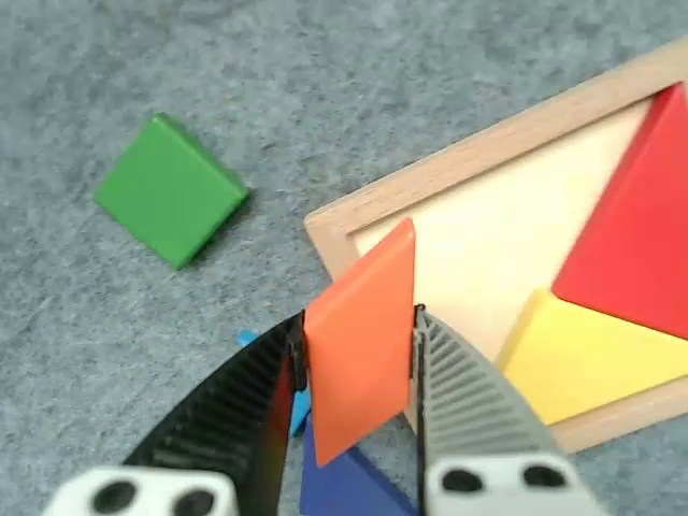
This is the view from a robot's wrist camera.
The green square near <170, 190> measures 36 mm across.
